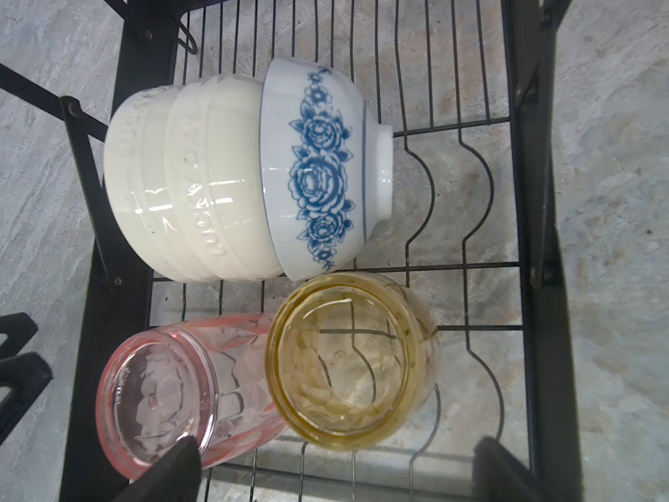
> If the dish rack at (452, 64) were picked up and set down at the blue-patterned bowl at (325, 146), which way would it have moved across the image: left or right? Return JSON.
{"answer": "left"}
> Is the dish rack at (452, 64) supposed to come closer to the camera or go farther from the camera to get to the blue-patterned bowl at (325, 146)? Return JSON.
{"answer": "closer"}
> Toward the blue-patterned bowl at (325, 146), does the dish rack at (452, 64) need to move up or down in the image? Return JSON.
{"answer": "down"}
